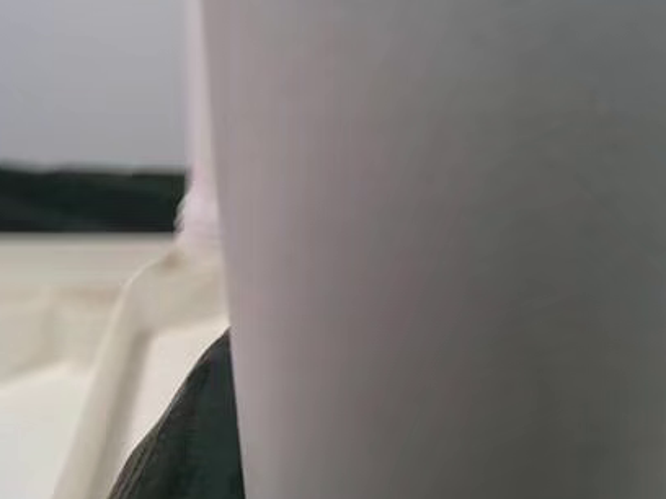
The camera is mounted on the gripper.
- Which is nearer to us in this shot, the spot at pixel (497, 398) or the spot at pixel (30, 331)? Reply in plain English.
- In this photo, of the spot at pixel (497, 398) and the spot at pixel (30, 331), the one closer to the camera is the spot at pixel (497, 398).
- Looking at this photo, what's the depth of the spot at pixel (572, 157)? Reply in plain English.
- In this image, the depth of the spot at pixel (572, 157) is roughly 1.9 inches.
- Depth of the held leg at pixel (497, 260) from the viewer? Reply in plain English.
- Measured from the camera, the held leg at pixel (497, 260) is 2.0 inches away.
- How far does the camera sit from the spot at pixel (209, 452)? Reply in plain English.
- Along the camera's viewing axis, the spot at pixel (209, 452) is 2.5 inches out.
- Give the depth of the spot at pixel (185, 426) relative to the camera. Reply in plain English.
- Measured from the camera, the spot at pixel (185, 426) is 2.7 inches away.
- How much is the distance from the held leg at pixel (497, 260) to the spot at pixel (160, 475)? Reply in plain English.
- The vector from the held leg at pixel (497, 260) to the spot at pixel (160, 475) has a length of 1.5 inches.
